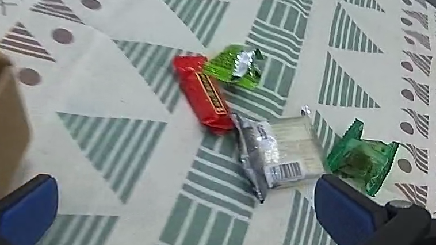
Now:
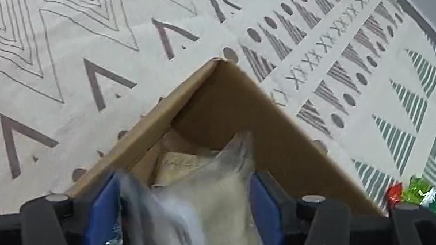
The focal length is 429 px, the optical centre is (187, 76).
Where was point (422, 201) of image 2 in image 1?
[235, 67]
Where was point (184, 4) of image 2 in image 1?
out of view
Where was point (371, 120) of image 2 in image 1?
out of view
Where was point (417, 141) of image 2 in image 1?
[233, 5]
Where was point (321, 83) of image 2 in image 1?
out of view
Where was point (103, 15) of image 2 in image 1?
out of view
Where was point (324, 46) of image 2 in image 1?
out of view
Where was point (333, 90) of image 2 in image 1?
out of view
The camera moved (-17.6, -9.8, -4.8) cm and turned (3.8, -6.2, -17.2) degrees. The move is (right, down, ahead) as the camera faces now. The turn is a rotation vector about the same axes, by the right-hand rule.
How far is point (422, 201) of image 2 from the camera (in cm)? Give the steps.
In image 1: (235, 67)
Lens distortion: too large to triangulate
Depth by eye ≈ 38.2 cm
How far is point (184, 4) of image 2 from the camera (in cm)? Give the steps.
In image 1: out of view, so can't triangulate
Depth by eye ≈ 40.9 cm
